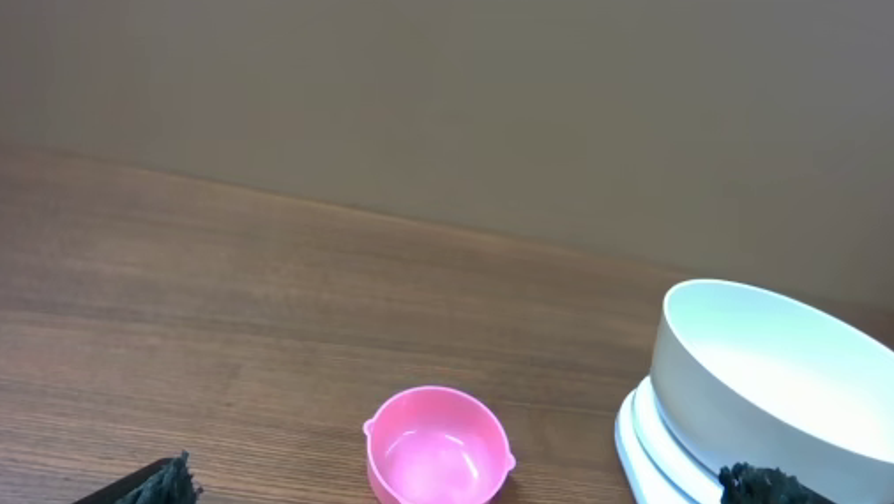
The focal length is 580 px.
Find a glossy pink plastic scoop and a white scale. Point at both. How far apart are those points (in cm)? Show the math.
Glossy pink plastic scoop: at (440, 457), depth ≈ 32.0 cm
White scale: at (675, 488), depth ≈ 32.0 cm
Offset in the image plane ≈ 13.3 cm
Depth offset = 32.0 − 32.0 = 0.0 cm
Distance = √(offset in the image plane² + depth offset²) = √(13.3² + 0.0²) = 13.3 cm
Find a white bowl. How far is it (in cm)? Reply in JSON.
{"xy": [788, 395], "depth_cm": 39.5}
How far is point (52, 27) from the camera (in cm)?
50.7
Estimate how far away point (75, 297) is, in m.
0.379
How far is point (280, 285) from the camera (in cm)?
45.0
